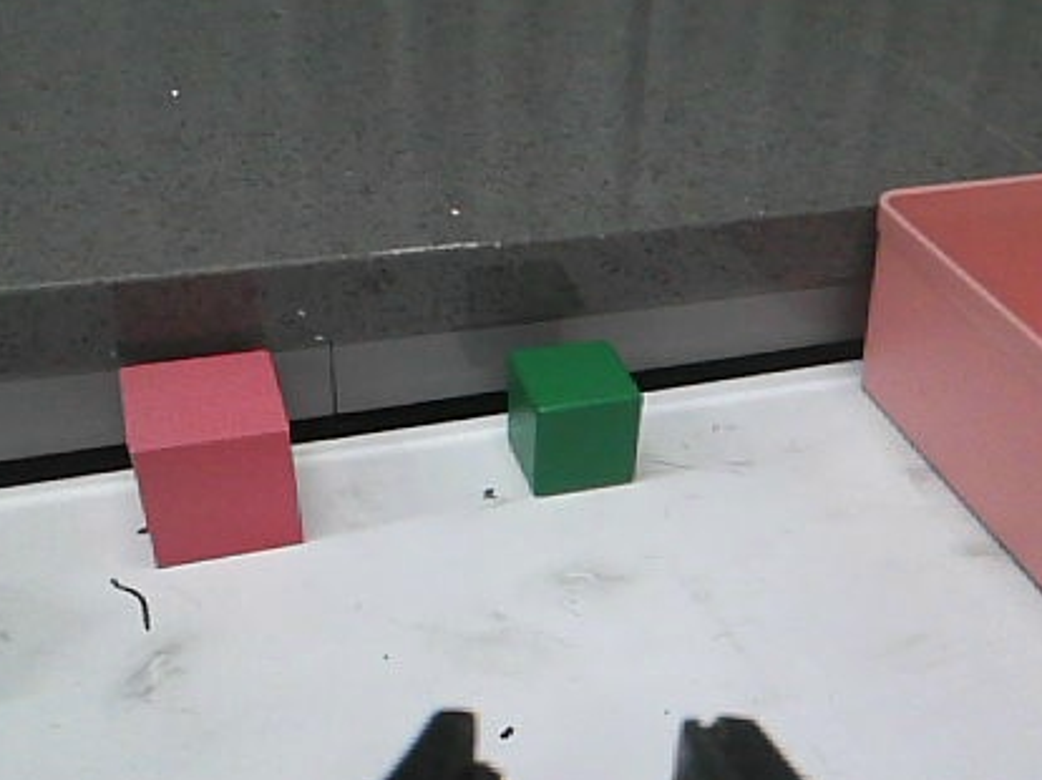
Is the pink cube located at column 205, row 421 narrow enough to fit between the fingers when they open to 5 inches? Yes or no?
Yes
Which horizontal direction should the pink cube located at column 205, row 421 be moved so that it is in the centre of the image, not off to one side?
right
